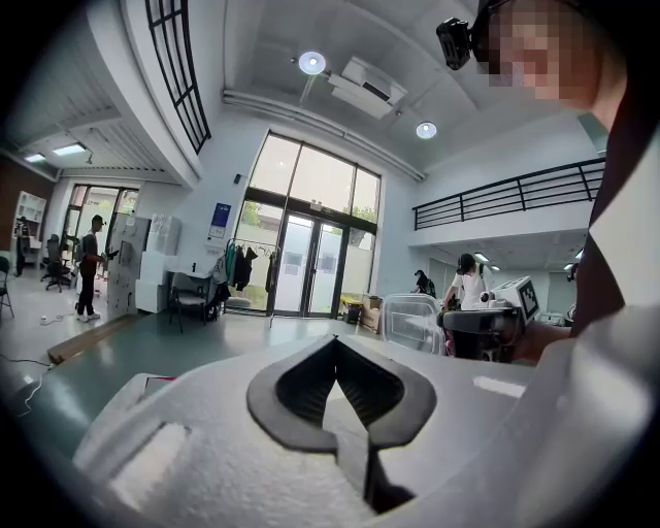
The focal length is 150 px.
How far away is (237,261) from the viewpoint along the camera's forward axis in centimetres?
253.8

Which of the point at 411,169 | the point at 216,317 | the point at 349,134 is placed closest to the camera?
the point at 216,317

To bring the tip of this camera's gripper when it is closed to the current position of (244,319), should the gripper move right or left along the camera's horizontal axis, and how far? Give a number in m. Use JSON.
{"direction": "left", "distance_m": 1.705}

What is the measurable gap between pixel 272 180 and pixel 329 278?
106.42 inches

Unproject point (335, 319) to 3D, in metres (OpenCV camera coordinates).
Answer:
(0.099, 1.529, 3.797)

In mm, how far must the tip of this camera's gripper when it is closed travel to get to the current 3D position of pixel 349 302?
3760

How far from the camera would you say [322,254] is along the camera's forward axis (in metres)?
3.744

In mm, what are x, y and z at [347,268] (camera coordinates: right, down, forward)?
(393, 247, 3984)

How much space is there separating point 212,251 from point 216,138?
253.5cm

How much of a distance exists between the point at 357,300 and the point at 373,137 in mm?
4617

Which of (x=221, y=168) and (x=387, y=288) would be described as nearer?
(x=221, y=168)

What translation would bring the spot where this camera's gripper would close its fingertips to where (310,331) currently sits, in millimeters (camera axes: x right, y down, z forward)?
(-406, 1335, 2691)

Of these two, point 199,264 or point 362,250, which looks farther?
point 362,250

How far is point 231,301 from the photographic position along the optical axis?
290.3 centimetres

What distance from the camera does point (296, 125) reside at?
318.9cm

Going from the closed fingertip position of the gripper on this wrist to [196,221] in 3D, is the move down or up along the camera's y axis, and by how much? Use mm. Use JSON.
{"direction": "up", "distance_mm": 781}

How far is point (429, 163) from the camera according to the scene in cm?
423.2

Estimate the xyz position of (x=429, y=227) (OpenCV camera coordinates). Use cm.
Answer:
(286.8, -93.1, 409.4)

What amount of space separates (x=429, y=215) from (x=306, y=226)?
11.996ft

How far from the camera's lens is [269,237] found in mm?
3236

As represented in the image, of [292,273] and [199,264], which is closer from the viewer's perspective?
[199,264]

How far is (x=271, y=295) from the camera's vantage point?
321.6 centimetres

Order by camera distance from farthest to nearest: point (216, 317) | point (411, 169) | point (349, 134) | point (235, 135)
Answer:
point (411, 169) → point (349, 134) → point (235, 135) → point (216, 317)

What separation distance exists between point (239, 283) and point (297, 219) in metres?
1.881

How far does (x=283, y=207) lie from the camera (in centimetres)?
332.8

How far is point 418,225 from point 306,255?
3.619 meters

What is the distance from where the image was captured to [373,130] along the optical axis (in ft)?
12.242
